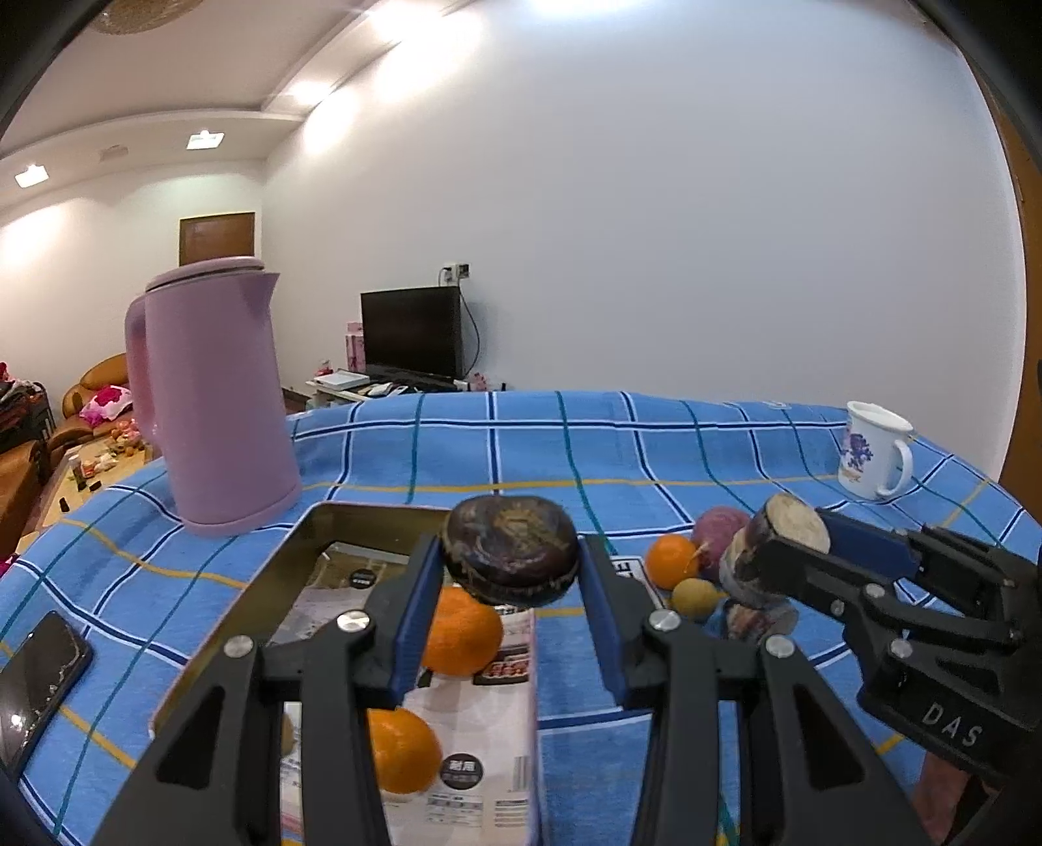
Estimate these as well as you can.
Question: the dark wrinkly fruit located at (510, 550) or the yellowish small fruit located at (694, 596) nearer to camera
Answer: the dark wrinkly fruit

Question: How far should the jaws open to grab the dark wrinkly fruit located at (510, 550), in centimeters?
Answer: 3.9 cm

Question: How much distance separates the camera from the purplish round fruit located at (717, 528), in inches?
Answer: 9.2 in

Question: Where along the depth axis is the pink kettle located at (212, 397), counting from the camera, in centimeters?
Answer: 24.9 cm

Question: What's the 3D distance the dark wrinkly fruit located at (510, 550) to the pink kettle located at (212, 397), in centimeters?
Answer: 28.3 cm

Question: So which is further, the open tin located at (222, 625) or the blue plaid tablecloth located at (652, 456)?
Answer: the blue plaid tablecloth

